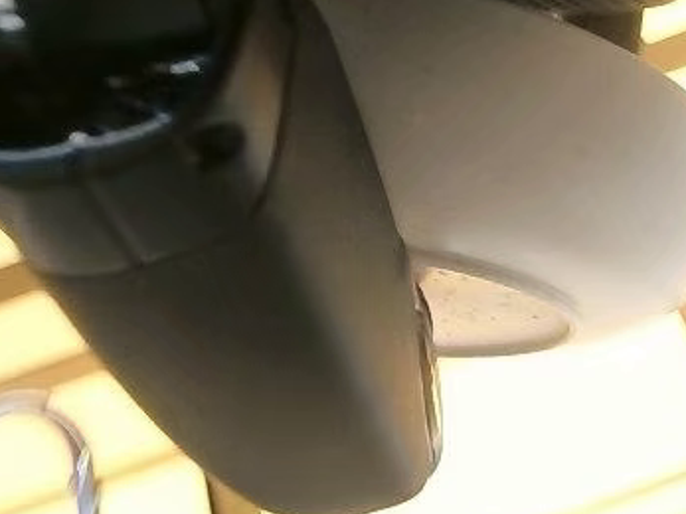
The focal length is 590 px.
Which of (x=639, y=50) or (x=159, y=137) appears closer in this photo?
(x=159, y=137)

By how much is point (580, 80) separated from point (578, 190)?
0.02 meters

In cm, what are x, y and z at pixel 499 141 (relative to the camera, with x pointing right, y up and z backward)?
(2.2, 1.6, -8.1)

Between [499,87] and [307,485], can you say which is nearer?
[499,87]

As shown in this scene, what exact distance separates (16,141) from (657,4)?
7.7 centimetres

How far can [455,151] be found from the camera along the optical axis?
0.08m

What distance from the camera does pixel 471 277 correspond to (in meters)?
0.10

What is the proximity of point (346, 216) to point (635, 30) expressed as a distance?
5.5 cm

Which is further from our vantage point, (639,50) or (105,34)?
(639,50)

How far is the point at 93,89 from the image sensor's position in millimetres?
58

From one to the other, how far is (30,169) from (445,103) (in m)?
0.05

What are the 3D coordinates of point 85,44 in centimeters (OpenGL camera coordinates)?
(-2.2, 1.9, -5.7)

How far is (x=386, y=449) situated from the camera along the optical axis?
10.1 centimetres

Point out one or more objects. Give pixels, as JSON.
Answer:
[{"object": "plate", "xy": [586, 151]}]

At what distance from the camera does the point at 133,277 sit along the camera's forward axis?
0.215ft

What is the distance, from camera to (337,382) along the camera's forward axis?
0.267 ft

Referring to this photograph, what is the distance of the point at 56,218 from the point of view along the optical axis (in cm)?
6.0

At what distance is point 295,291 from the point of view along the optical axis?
0.07 metres
